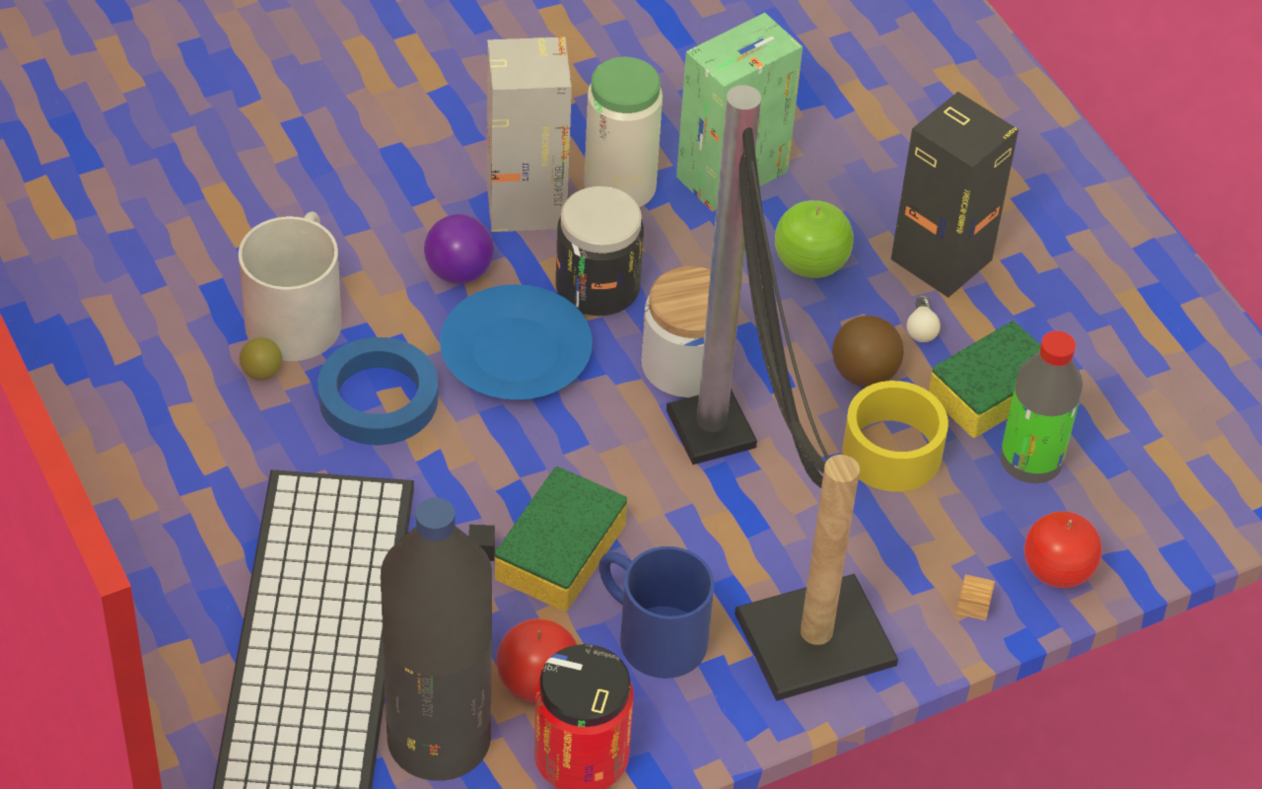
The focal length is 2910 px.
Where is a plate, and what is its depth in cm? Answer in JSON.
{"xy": [516, 341], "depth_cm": 274.3}
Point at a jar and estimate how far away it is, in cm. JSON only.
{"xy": [623, 127], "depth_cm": 276.7}
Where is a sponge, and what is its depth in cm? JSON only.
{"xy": [983, 378], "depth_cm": 269.1}
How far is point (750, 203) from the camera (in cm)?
239.7
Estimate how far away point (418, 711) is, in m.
2.36
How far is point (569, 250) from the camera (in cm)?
271.3
